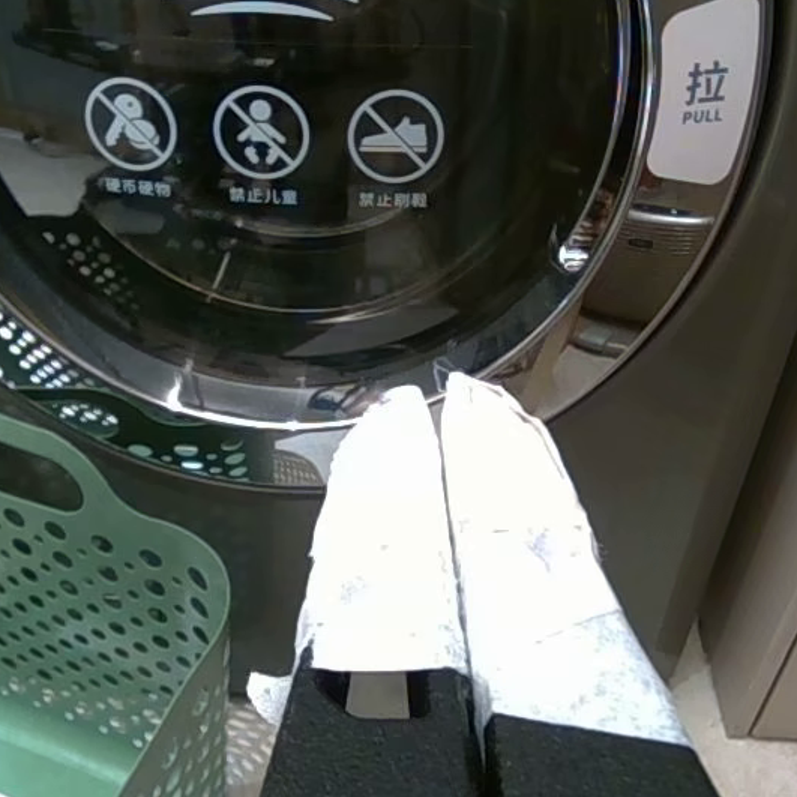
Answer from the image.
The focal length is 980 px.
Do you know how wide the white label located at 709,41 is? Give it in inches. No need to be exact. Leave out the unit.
2
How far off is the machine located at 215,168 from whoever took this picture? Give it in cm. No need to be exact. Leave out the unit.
56
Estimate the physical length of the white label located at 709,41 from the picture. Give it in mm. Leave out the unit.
92
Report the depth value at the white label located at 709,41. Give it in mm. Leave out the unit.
487
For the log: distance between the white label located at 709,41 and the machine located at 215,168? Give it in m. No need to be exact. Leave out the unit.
0.27
